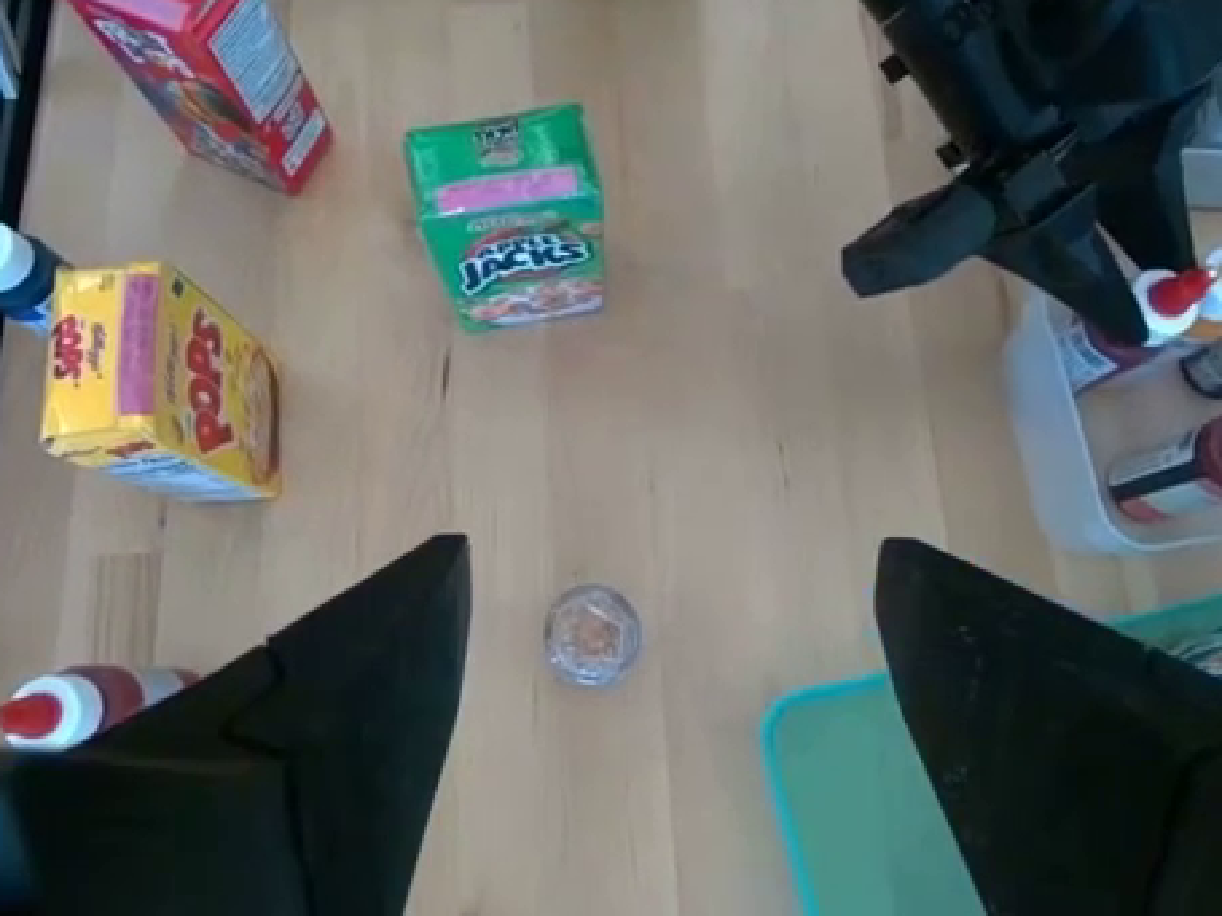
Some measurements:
(1) Camera-frame coordinates of the blue-capped bottle (x forward, y left, z up), in cm?
Solution: (35.9, 24.7, 6.8)
